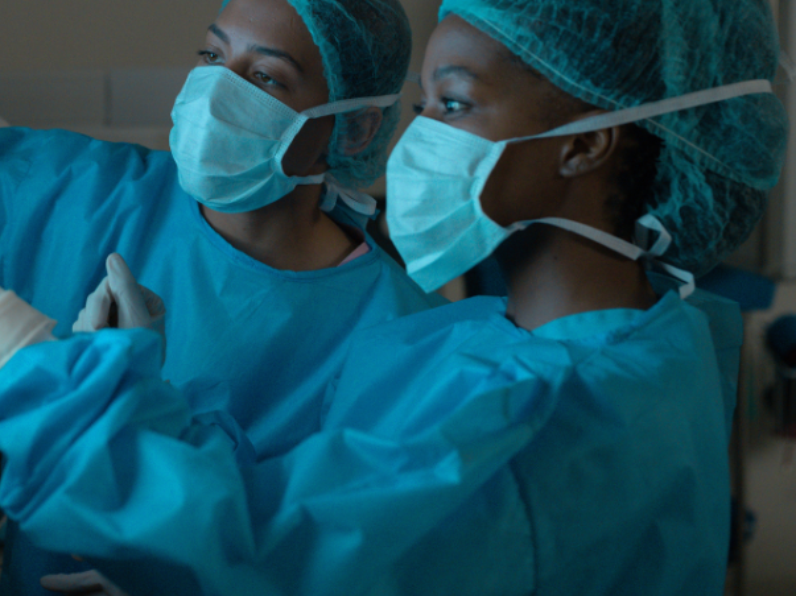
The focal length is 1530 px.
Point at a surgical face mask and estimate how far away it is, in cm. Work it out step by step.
Position in the image: (462, 178)
Edges: (387, 215), (770, 90)
Size in the image = sqrt((770 - 387)**2 + (215 - 90)**2) = 403 px
Physical size ~ 27.6 cm
Depth = focal length * physical size / size in the image = 1530 * 27.6 / 403 = 104.8 cm
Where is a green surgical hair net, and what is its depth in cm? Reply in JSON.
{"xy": [648, 57], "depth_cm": 98.2}
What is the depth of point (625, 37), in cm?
97.9
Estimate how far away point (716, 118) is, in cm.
99.0
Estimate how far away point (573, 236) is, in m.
1.007
